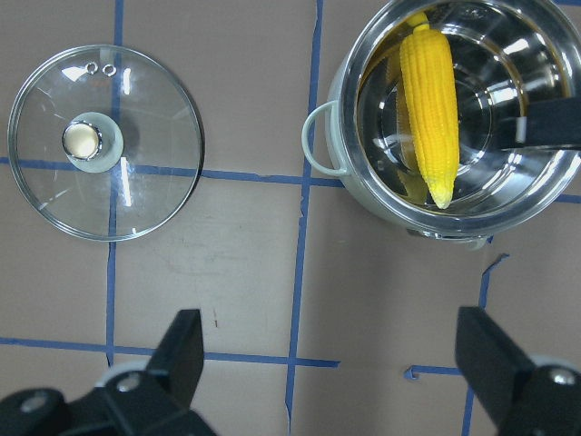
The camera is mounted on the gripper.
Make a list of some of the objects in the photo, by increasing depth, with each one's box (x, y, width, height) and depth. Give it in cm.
- yellow corn cob: [400, 13, 59, 196], 42.7 cm
- silver metal pot: [302, 0, 279, 241], 43.3 cm
- glass pot lid: [8, 45, 195, 197], 47.2 cm

